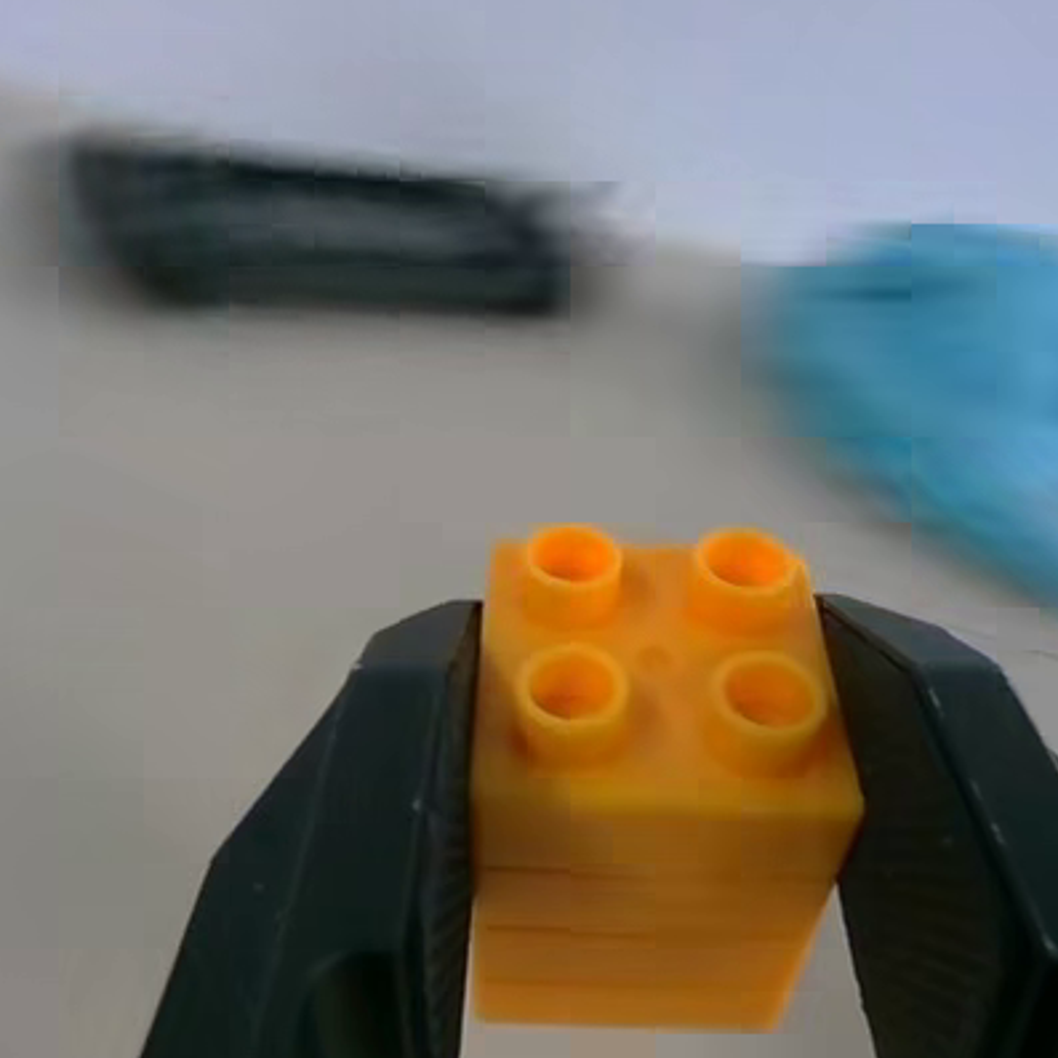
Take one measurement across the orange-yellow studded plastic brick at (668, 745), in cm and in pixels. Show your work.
Physical span ≈ 4.7 cm
Edge pixels: (661, 1026), (673, 546)
Apparent span = √((673 - 661)² + (1026 - 546)²) = 480 px
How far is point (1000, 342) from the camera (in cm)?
38.8
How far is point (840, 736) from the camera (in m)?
0.086
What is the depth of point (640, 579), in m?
0.099
